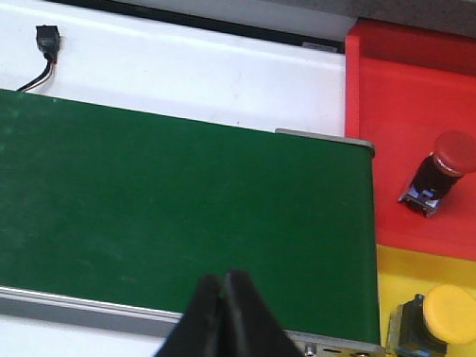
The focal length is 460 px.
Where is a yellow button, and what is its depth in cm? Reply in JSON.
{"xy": [453, 315], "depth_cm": 29.1}
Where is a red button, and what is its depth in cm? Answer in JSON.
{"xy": [457, 150], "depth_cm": 35.8}
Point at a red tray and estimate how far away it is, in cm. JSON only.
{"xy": [419, 84], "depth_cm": 49.5}
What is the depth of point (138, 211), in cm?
31.5
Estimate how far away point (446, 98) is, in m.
0.49
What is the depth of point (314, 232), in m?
0.32
